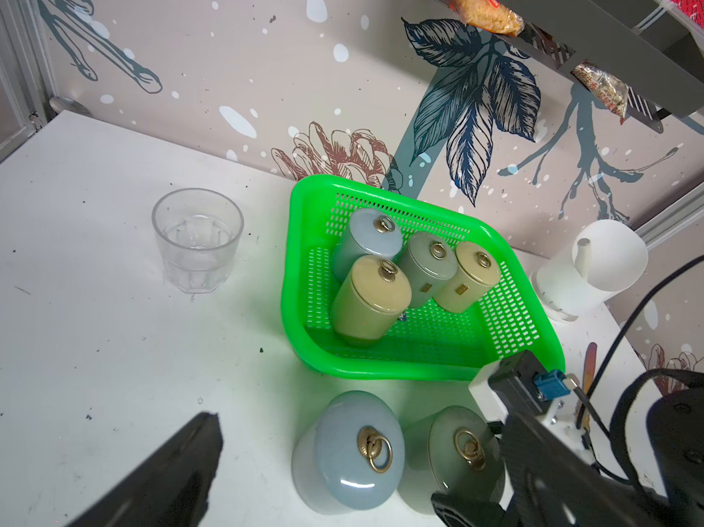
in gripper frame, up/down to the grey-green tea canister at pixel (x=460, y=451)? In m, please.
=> 0.171 down
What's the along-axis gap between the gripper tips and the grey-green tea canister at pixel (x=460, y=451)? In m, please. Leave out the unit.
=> 0.096
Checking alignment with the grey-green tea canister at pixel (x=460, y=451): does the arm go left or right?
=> right
